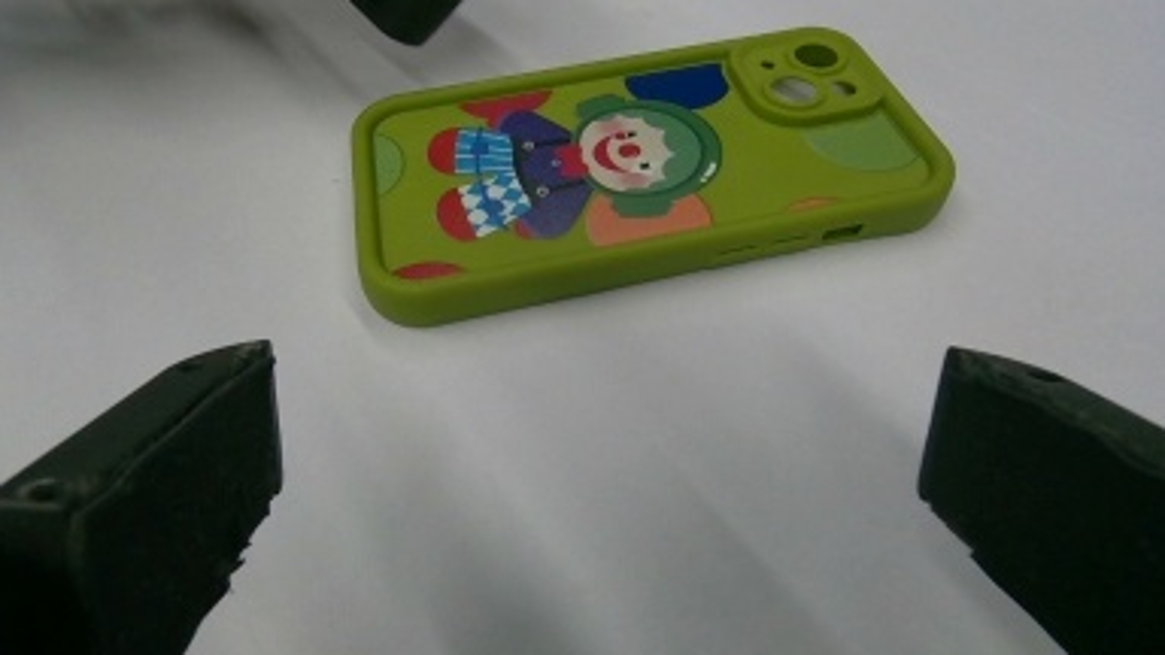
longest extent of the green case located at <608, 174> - 5.8 inches
